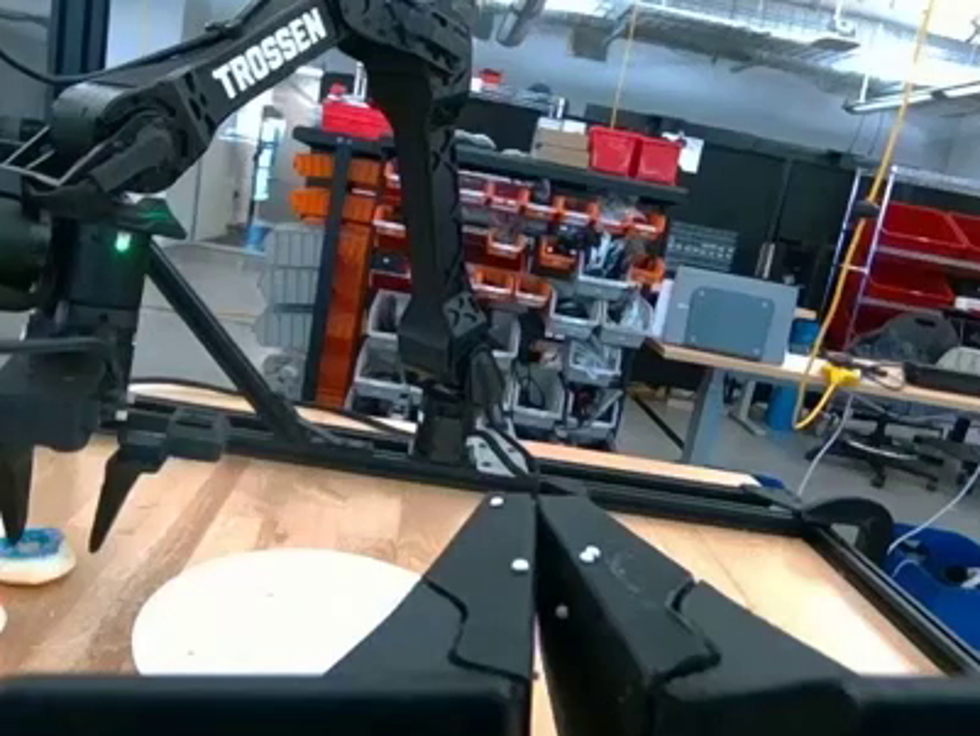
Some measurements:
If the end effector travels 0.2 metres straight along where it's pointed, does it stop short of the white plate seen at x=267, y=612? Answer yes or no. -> Yes.
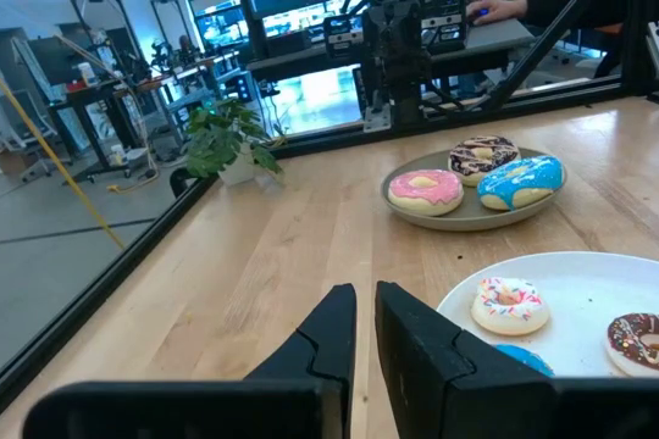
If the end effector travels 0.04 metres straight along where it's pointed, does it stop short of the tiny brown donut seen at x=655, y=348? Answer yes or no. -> Yes.
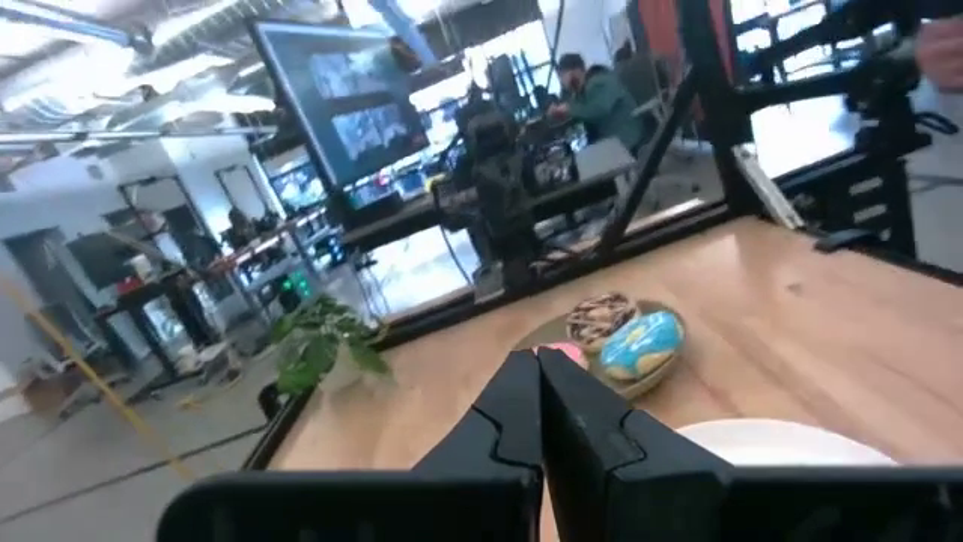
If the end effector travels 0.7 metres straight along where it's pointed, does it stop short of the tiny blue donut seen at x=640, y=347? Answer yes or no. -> No.
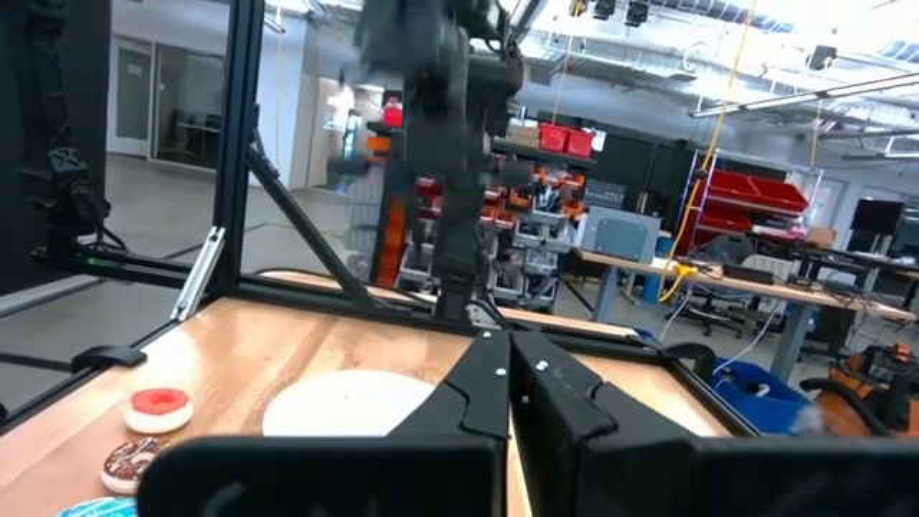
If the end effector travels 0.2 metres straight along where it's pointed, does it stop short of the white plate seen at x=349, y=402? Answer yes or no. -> Yes.
